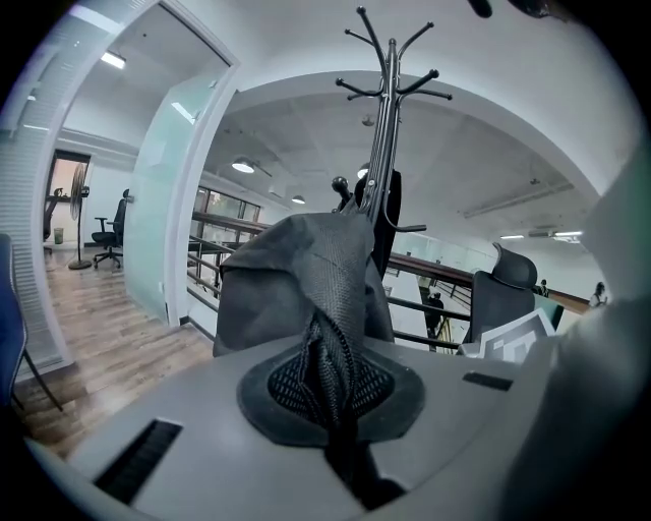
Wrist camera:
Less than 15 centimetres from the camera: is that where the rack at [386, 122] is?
no
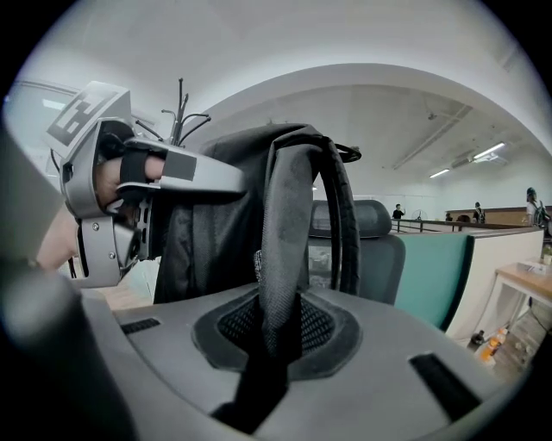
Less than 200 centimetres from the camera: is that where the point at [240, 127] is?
no
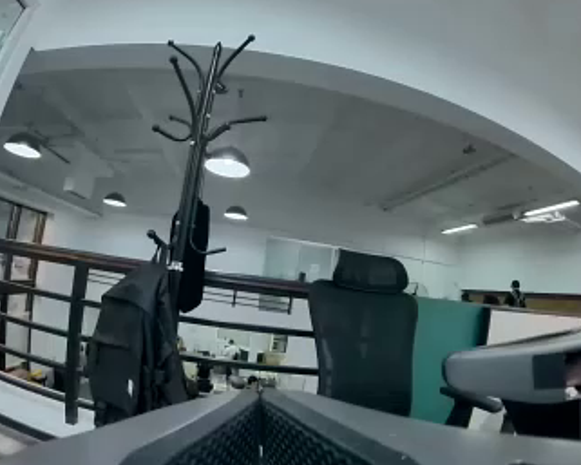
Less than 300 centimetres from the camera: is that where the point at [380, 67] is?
yes
